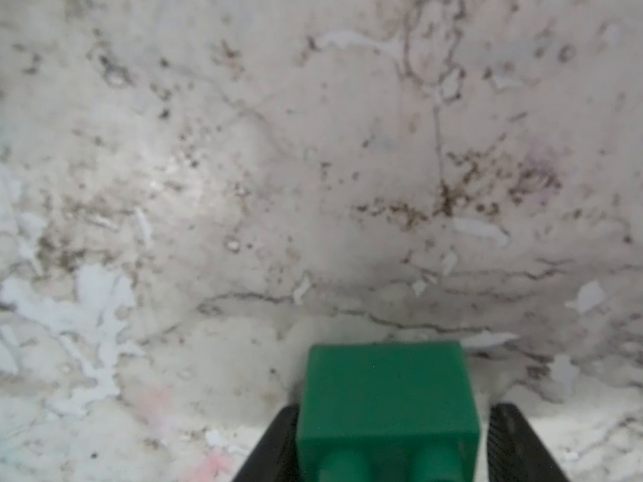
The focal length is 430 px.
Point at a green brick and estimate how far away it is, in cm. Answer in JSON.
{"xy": [390, 430], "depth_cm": 7.3}
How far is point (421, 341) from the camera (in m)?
0.089
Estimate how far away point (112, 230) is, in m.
0.074
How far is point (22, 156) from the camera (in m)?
0.068
